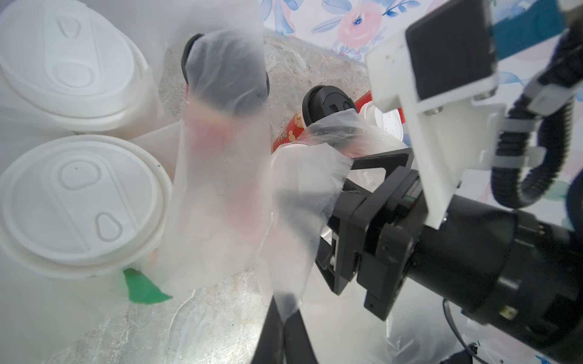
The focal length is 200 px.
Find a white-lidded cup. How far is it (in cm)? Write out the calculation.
Pixel: (86, 190)
Edge pixels: (85, 135), (85, 278)
Span in pixels = 278 − 135 = 143 px
Real span ≈ 8.4 cm
Depth = focal length × real span / span in pixels = 200 × 8.4 / 143 = 11.7 cm
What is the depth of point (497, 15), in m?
0.07
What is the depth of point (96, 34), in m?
0.14
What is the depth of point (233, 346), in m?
0.30
